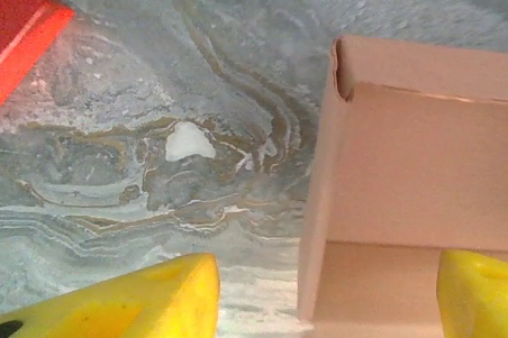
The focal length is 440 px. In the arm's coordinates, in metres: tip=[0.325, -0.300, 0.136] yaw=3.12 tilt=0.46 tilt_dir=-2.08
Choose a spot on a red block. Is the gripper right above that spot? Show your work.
Red block: at (8, 20)
Where the gripper would land: (269, 175)
Gap right in the picture ~ -0.094 m
Gap up in the picture ~ 0.064 m
Picture right, in the arm's axes = (cos(yaw), sin(yaw)) = (cos(3.12), sin(3.12)) = (-1.000, 0.022)
Picture up, in the arm's axes = (-sin(yaw), cos(yaw)) = (-0.022, -1.000)
Move = gap right * picture right + gap up * picture up = -0.094 * (-1.000, 0.022) + 0.064 * (-0.022, -1.000) = (0.093, -0.066) m
Target = tip + move = (0.325, -0.300) + (0.093, -0.066) = (0.418, -0.366) m
Distance to move = sqrt(0.093**2 + (-0.066)**2) = 0.114 m
Lined up (within 0.02 m)? 0.114 >= 0.02, so no
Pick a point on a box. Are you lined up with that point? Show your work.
Box: at (447, 174)
Where the gripper would land: (269, 175)
Gap right in the picture ~ 0.069 m
Gap up in the picture ~ 0.004 m
Picture right, in the arm's axes = (cos(yaw), sin(yaw)) = (cos(3.12), sin(3.12)) = (-1.000, 0.022)
Picture up, in the arm's axes = (-sin(yaw), cos(yaw)) = (-0.022, -1.000)
Move = gap right * picture right + gap up * picture up = 0.069 * (-1.000, 0.022) + 0.004 * (-0.022, -1.000) = (-0.069, -0.002) m
Target = tip + move = (0.325, -0.300) + (-0.069, -0.002) = (0.256, -0.302) m
Distance to move = sqrt((-0.069)**2 + (-0.002)**2) = 0.069 m
Lined up (within 0.02 m)? 0.069 >= 0.02, so no
